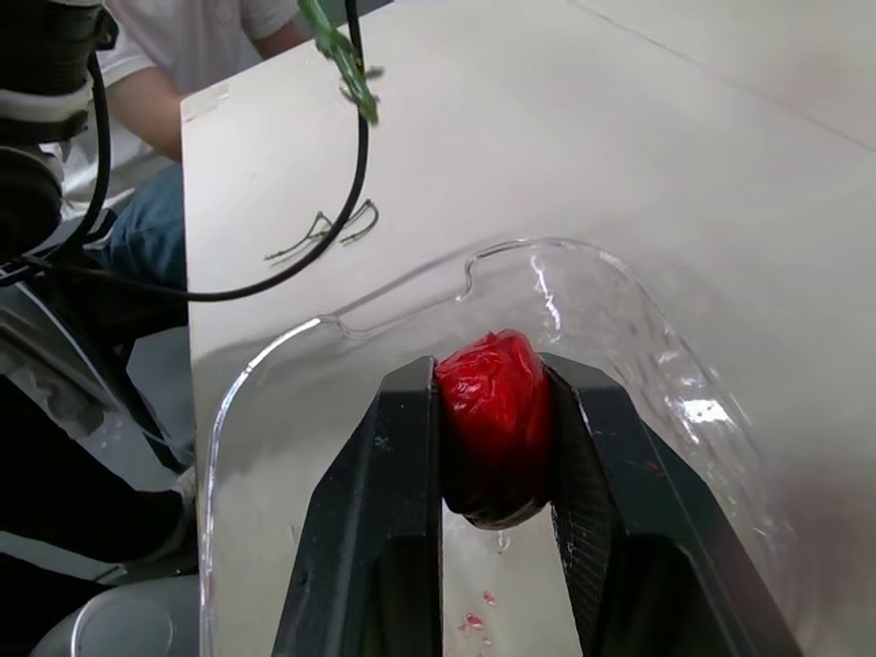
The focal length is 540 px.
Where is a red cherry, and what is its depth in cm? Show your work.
Position in the image: (496, 423)
Edge pixels: (491, 333), (501, 529)
Size in the image = √((501 − 491)² + (529 − 333)²) = 196 px
Real size ≈ 3.1 cm
Distance from the camera = focal length × real size / size in the image = 540 × 3.1 / 196 = 8.5 cm
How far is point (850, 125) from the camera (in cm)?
29.9
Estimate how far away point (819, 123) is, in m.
0.307
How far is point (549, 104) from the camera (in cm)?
39.4
